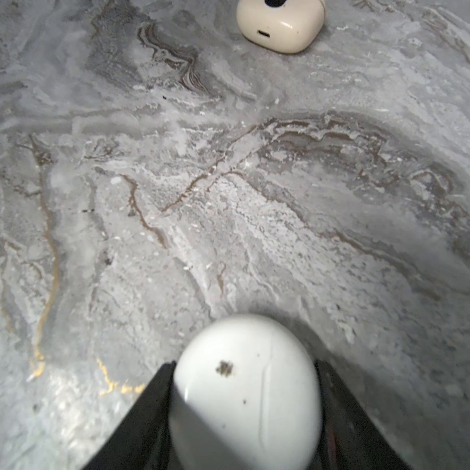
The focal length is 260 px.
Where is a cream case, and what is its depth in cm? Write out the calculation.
Position in the image: (282, 25)
Endpoints: (239, 26), (321, 26)
Apparent span = 321 - 239 = 82 px
True span: about 5.2 cm
Distance from the camera = focal length * true span / apparent span = 260 * 5.2 / 82 = 16.5 cm
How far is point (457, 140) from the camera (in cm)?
14.4
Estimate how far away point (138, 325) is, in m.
0.107
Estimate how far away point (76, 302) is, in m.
0.111
